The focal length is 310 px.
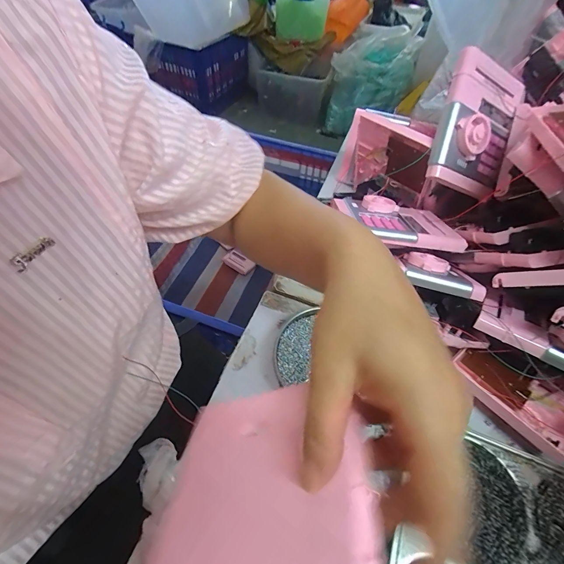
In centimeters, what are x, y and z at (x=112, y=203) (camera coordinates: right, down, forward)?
(-12.2, -5.6, 21.9)

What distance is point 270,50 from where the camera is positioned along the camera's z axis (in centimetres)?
195.7

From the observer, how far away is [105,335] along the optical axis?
0.779ft

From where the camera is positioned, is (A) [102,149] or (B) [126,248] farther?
(B) [126,248]

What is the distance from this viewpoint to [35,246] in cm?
20.0

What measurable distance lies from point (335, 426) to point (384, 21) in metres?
2.49

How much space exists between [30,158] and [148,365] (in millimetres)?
206

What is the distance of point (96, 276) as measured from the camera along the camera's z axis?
22.5 cm

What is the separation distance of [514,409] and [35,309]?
1.519ft

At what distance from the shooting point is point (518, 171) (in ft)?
1.16

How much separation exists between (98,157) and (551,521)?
456 mm

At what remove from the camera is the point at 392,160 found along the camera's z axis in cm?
48.0

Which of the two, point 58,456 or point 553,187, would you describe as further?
point 553,187

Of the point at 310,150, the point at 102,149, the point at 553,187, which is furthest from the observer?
the point at 310,150

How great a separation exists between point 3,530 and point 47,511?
0.129 ft

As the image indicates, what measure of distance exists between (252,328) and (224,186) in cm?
19.5

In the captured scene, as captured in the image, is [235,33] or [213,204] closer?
[213,204]

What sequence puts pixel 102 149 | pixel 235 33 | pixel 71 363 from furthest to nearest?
pixel 235 33 → pixel 71 363 → pixel 102 149

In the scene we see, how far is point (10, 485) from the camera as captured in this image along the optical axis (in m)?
0.20

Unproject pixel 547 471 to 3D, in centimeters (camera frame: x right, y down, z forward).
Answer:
(24.8, 17.7, 28.5)

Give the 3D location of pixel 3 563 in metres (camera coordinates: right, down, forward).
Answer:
(-0.225, 0.227, 0.246)

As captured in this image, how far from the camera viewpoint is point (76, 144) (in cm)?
19.7

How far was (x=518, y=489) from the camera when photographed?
277mm
